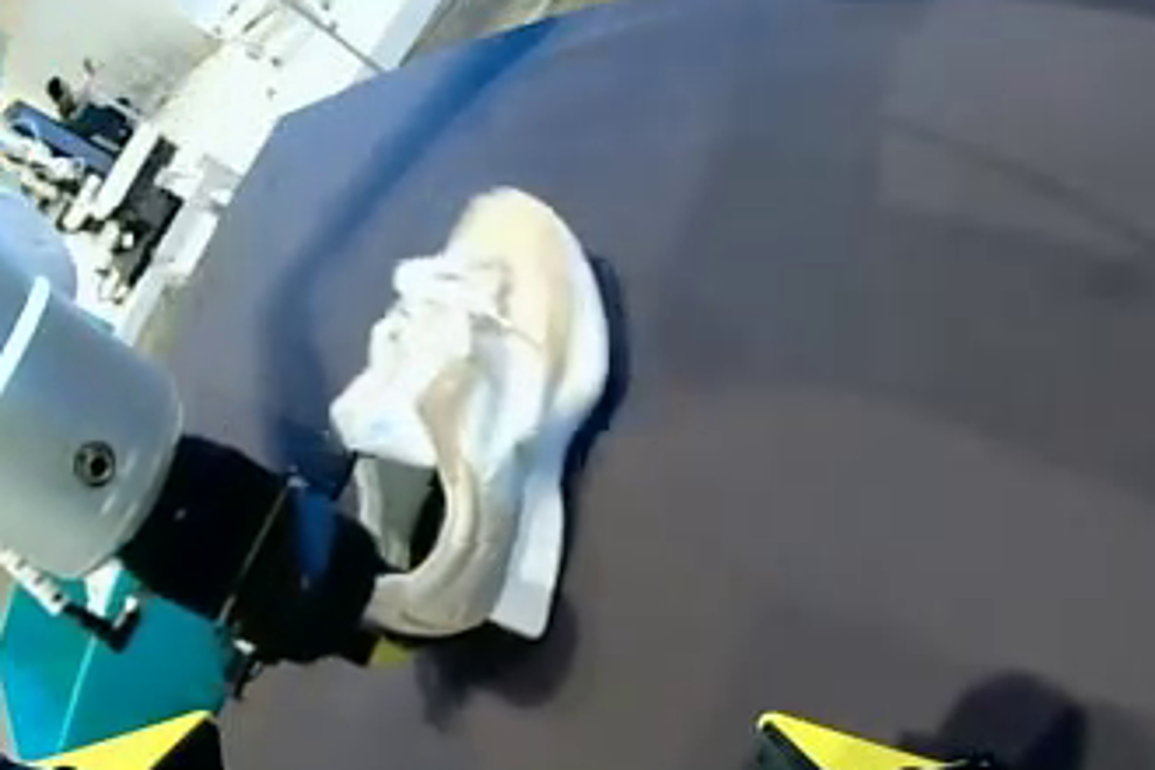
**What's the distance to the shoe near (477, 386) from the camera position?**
That's 15.7 in.

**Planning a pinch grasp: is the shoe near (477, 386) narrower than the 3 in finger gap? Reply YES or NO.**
NO

